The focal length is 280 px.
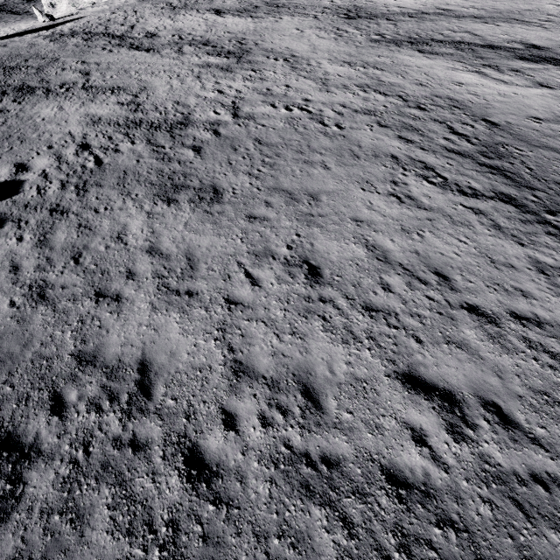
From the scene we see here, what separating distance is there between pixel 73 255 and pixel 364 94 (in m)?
19.9

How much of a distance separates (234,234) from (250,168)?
473 cm

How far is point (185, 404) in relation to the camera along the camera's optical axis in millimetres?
6578

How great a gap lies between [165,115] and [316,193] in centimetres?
1243

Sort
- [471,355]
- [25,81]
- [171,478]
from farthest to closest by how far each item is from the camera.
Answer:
[25,81] > [471,355] > [171,478]

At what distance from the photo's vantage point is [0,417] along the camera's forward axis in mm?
6465

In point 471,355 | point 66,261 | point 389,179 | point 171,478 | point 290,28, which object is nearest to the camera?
point 171,478

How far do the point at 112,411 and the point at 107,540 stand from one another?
2.34 meters

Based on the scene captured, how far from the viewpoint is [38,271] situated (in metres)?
9.43

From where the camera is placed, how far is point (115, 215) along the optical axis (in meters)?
11.3

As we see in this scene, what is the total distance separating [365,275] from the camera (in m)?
9.05

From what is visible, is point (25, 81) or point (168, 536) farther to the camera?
point (25, 81)

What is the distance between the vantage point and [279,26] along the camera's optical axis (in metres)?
34.1

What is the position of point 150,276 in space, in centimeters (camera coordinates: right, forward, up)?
(-425, 922, 13)

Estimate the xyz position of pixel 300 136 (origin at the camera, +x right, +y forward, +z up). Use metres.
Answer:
(1.14, 15.47, 7.95)

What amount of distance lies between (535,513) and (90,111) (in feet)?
86.5

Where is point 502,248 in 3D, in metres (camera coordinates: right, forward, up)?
(7.72, 9.70, 1.08)

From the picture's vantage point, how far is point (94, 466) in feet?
19.0

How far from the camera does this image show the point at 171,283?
898cm

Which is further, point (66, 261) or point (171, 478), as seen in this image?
point (66, 261)

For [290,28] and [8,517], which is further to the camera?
[290,28]

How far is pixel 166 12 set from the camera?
4178cm

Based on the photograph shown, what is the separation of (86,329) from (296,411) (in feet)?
20.6
